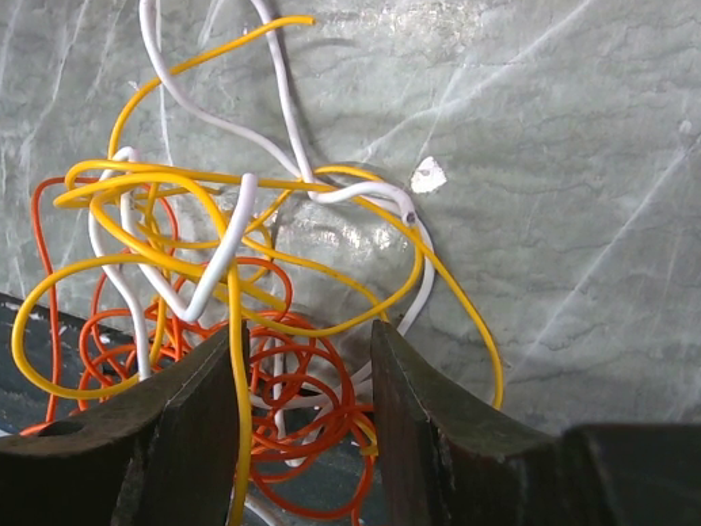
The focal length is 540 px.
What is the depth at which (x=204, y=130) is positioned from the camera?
166 mm

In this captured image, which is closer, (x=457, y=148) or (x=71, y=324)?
(x=457, y=148)

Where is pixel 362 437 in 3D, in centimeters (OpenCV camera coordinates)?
(0.4, 5.3, 16.3)

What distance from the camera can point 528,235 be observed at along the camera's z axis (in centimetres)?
13.7

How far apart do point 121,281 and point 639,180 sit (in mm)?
151

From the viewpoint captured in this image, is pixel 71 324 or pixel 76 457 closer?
pixel 76 457

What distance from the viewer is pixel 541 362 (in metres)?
0.142

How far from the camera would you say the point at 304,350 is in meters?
0.157

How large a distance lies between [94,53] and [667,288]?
0.609 ft

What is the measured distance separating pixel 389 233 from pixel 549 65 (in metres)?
0.057

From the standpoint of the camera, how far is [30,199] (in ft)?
0.665

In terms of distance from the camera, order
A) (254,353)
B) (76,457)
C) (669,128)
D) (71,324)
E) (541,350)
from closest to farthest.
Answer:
(76,457) < (669,128) < (541,350) < (254,353) < (71,324)

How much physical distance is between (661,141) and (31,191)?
0.687 ft

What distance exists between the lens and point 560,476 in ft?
0.121

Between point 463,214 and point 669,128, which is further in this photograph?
point 463,214

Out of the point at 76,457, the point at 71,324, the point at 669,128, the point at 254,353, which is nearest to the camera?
the point at 76,457

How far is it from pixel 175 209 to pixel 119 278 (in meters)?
0.029

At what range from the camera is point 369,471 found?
162mm

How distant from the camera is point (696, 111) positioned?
4.66 inches

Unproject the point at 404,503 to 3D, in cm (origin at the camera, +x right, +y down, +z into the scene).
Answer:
(0.9, 4.0, 8.7)

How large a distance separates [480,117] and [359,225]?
4.4 centimetres

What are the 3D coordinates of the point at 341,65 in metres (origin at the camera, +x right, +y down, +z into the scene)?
(-0.003, -0.054, 0.146)

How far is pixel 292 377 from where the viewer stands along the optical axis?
0.161 meters
